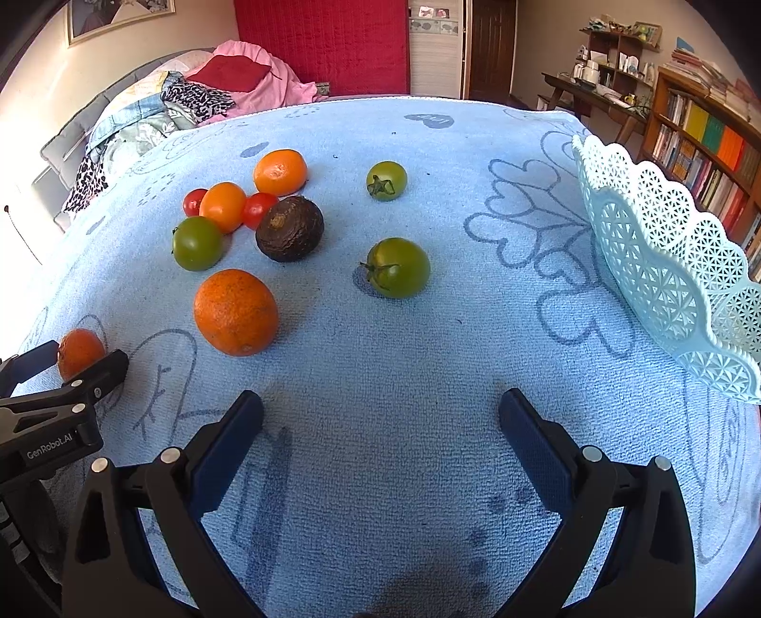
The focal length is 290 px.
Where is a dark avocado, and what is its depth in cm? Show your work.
Location: (289, 228)
Edges: (265, 255), (316, 205)
Size in the image = √((316 - 265)² + (255 - 205)²) = 71 px
Actual size ≈ 3.9 cm
Distance from the camera = focal length · actual size / size in the image = 290 · 3.9 / 71 = 15.9 cm
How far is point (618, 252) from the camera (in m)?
0.095
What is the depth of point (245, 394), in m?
0.100
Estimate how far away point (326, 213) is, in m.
0.188
